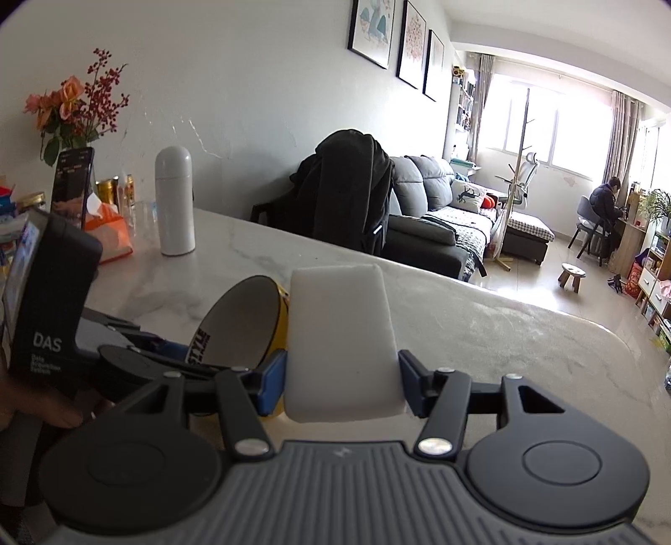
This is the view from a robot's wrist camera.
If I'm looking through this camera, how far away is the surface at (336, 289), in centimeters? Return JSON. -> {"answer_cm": 15.3}
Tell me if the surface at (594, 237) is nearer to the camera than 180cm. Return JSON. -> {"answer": false}
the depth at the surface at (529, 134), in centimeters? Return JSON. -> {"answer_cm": 376.5}
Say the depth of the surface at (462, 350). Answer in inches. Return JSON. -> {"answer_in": 13.0}
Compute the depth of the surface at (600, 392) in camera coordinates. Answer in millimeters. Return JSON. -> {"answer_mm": 258}
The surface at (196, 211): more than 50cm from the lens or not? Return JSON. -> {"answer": true}
